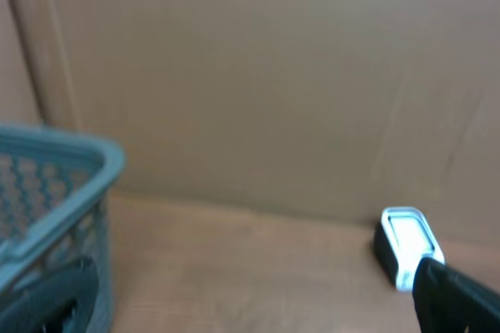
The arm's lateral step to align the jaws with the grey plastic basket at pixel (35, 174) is 26.5cm left.
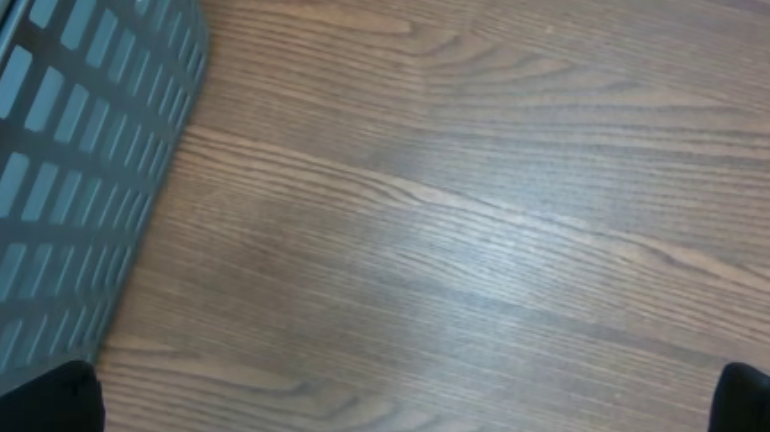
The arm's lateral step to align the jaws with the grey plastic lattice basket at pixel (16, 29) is 12.6cm left.
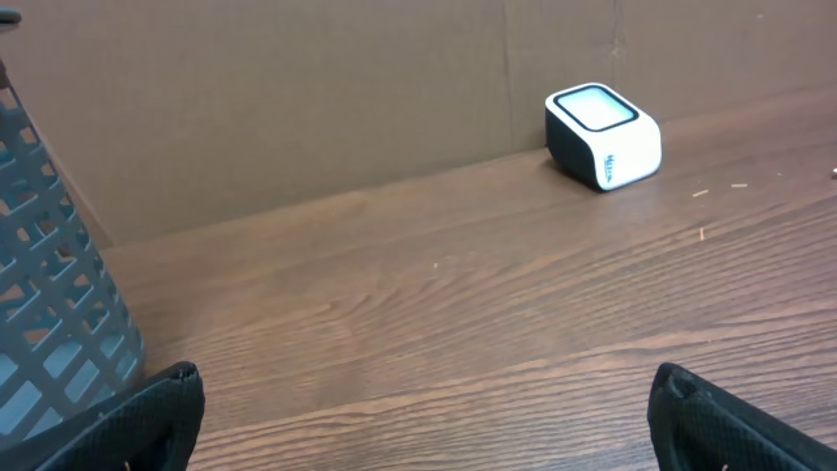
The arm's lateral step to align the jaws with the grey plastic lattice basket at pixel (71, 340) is 22.4cm left.
